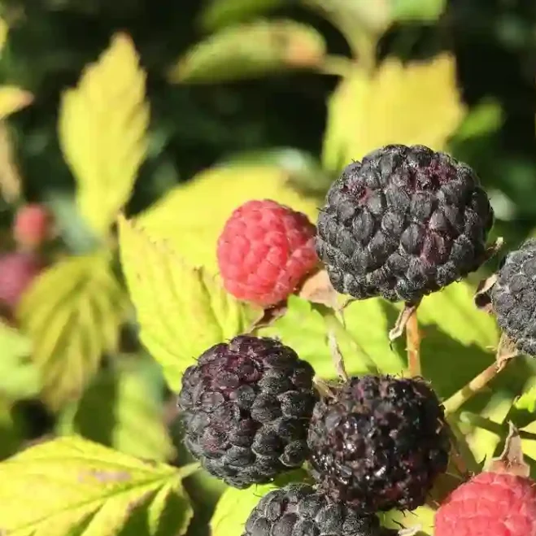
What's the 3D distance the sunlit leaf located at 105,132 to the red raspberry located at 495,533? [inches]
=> about 4.1in
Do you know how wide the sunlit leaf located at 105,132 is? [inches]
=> about 0.5in
